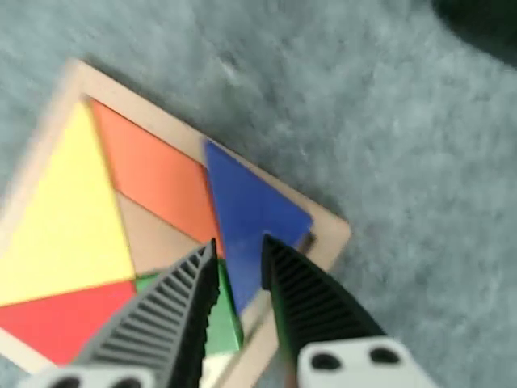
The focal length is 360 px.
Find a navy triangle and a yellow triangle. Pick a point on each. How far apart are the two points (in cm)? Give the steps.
Navy triangle: pixel (252, 209), depth ~ 13.4 cm
Yellow triangle: pixel (69, 246), depth ~ 14.5 cm
Offset in the image plane ~ 7.4 cm
Depth offset = 14.5 - 13.4 = 1.1 cm
Straight-line distance = sqrt(offset in the image plane**2 + depth offset**2) = sqrt(7.4**2 + 1.1**2) = 7.5 cm
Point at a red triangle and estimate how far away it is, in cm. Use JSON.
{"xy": [56, 325], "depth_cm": 14.9}
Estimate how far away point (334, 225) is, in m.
0.137
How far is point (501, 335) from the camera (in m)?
0.141
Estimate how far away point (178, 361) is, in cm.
7.8
